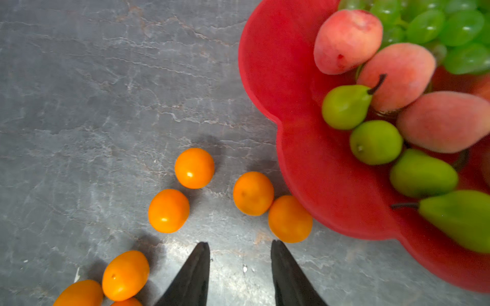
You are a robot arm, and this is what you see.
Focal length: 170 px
Prompt: Which way should the gripper move sideways to get away from the green pear at pixel (422, 176), left or right?
Response: left

Prompt: Looking at this image, would you say the fruit bowl at pixel (344, 190) sits more than 16 centimeters from the gripper's fingertips in a direct line? Reply YES or NO.
Response: NO

Prompt: Can you tell me whether moving the gripper 5 centimeters forward would leave its fingertips short of the green pear at pixel (422, 176)? Reply YES or NO.
Response: NO

Prompt: Which vertical direction in the image leads the gripper away from the green pear at pixel (422, 176)?
Response: down

